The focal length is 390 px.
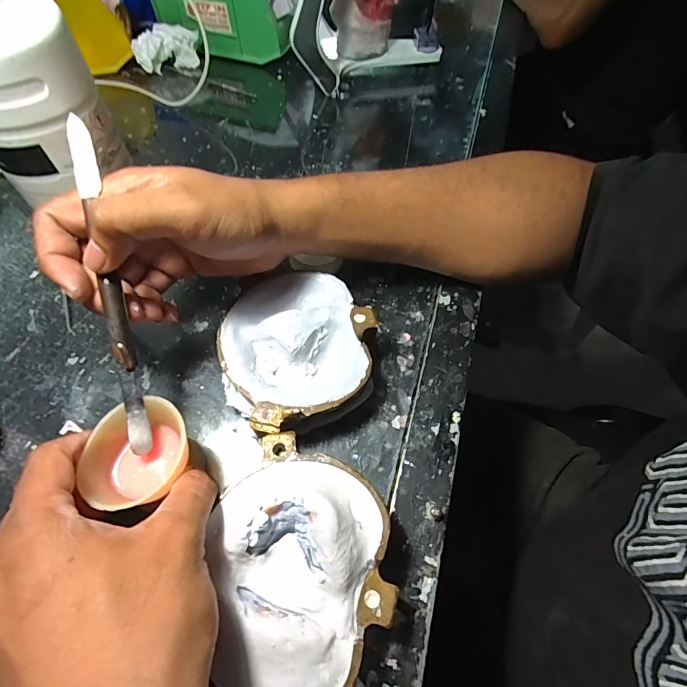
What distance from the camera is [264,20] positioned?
0.455 meters

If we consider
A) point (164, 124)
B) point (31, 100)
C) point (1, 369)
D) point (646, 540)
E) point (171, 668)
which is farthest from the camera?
point (164, 124)

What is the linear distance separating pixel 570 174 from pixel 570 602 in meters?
0.292

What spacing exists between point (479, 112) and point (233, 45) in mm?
315

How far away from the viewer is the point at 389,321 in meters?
0.292

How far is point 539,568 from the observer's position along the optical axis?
12.92 inches

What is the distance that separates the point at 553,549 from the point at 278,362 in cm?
27.5

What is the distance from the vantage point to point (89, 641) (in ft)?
0.392

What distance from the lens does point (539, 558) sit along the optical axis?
34.0cm

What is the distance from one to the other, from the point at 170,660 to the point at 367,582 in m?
0.091

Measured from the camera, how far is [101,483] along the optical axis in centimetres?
19.6

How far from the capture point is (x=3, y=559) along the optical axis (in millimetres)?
134

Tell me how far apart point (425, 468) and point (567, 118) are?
864 millimetres

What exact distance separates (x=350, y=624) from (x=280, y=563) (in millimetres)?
41

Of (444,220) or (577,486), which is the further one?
(577,486)

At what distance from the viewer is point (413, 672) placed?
0.188m

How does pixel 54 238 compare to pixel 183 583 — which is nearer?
pixel 183 583

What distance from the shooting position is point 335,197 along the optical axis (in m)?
0.239

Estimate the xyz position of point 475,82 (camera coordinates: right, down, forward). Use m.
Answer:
(0.159, -0.313, 0.470)

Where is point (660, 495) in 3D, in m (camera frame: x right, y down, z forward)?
(0.186, 0.089, 0.230)

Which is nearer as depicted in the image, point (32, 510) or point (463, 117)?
point (32, 510)

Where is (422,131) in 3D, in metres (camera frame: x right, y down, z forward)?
(0.086, -0.229, 0.426)

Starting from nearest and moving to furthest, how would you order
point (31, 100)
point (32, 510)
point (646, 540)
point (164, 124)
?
point (32, 510)
point (31, 100)
point (646, 540)
point (164, 124)
